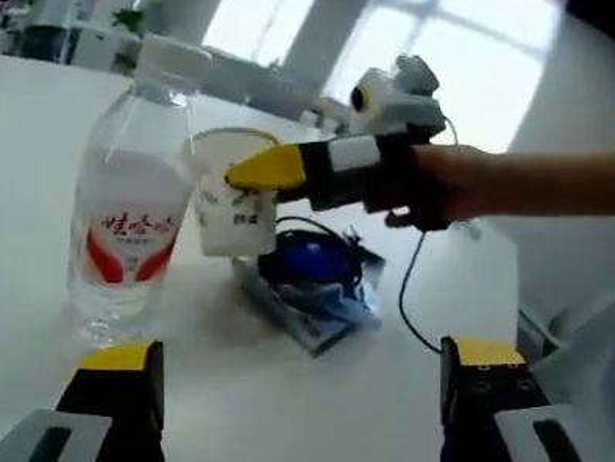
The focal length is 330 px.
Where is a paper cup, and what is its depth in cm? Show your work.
Pixel: (236, 219)
Endpoints: (231, 128), (231, 256)
Apparent span = 256 - 128 = 128 px
True span: about 8.6 cm
Depth = focal length * true span / apparent span = 330 * 8.6 / 128 = 22.2 cm
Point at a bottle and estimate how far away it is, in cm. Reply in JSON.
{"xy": [131, 184], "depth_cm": 12.6}
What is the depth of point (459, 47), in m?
2.30
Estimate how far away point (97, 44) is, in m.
2.37
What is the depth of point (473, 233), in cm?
105.1
